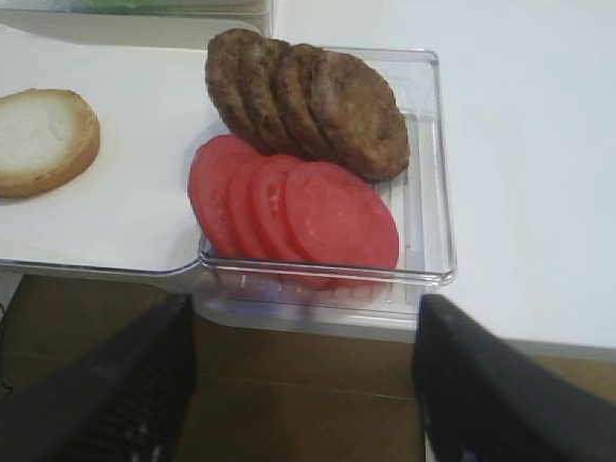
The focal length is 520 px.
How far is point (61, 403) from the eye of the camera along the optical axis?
7.1cm

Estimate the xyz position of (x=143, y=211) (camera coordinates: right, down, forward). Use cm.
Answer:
(-10.9, -1.3, 34.7)

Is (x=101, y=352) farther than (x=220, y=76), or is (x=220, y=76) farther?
(x=220, y=76)

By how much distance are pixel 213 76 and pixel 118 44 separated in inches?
7.81

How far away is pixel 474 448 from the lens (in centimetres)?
8.7

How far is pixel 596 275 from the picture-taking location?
1.056ft

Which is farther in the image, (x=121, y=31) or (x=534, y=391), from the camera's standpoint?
(x=121, y=31)

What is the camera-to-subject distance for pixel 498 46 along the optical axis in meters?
0.465

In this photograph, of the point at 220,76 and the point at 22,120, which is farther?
the point at 22,120

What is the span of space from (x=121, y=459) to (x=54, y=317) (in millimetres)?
1329

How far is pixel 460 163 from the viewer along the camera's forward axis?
0.379 meters

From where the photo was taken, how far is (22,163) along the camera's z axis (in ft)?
1.155

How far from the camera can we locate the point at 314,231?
28.8 cm

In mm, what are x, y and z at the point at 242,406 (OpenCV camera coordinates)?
(-143, 382, 1144)

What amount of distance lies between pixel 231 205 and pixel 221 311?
68 mm

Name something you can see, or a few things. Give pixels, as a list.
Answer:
- clear box (432, 199)

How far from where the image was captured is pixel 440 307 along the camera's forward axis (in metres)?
0.110

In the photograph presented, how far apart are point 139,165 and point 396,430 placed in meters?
0.924
